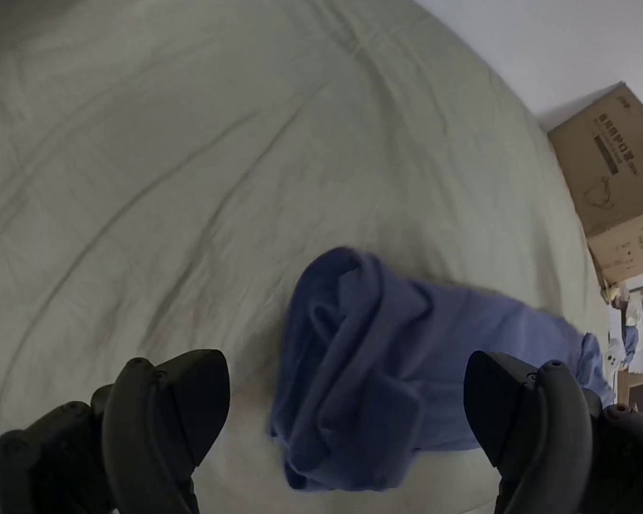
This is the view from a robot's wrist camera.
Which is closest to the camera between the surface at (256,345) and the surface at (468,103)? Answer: surface at (256,345)
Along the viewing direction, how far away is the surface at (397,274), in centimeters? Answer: 18.5
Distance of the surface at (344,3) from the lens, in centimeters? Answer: 32.5
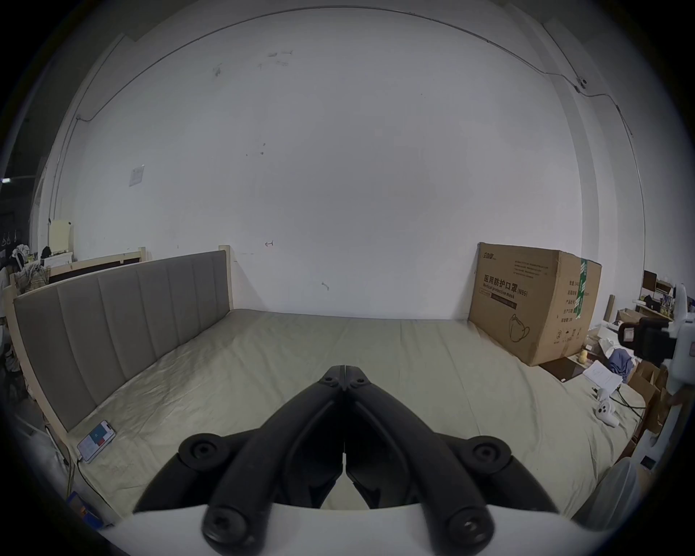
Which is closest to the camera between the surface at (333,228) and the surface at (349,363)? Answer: surface at (349,363)
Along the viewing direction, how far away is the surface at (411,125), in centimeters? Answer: 97.3
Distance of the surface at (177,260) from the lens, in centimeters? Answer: 66.0
